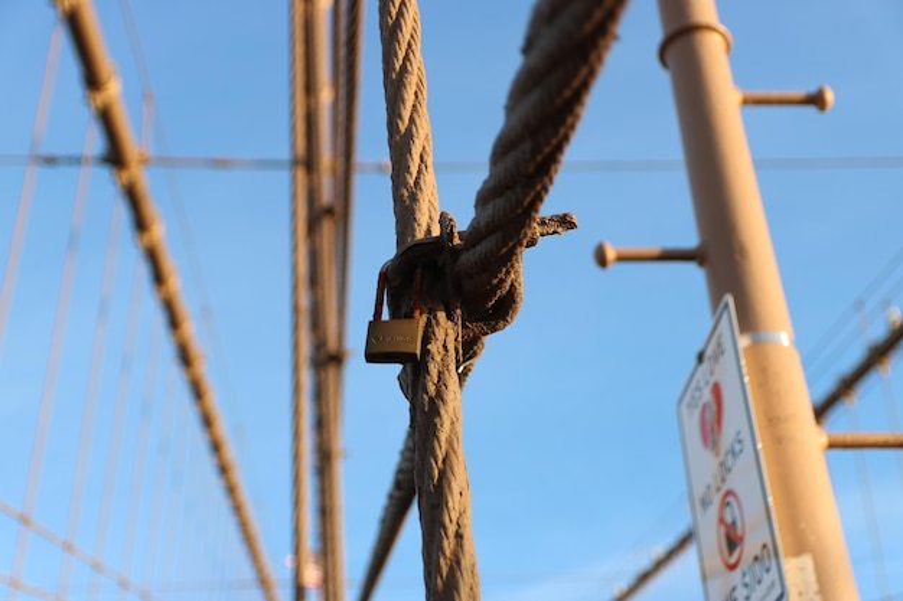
[request] Distance from camera to the brass padlock at pixel (394, 330): does it exceed 80 centimeters?
[reply] Yes.
[request] Compute the norm of the vector from the padlock shackle at pixel (384, 291) to the surface at (492, 250). Reply in plain English.
[reply] approx 17 centimeters
[request] does the camera sit more than 90 centimeters from the padlock shackle at pixel (384, 291)
[reply] Yes.
[request] Of the surface at (779, 332) and the surface at (423, 209), is the latter farther from the camera?
[reply] No.
[request] Please report the distance between the lens and the surface at (492, 250). Reply in plain English.
[reply] The depth is 126 centimeters.
[request] does the surface at (429, 216) exceed 99 centimeters in distance from the camera
[reply] Yes.
[request] Determine the distance from the brass padlock at pixel (394, 330) to the surface at (779, 332). Reply in plain English.
[reply] Around 56 centimeters, point to point.
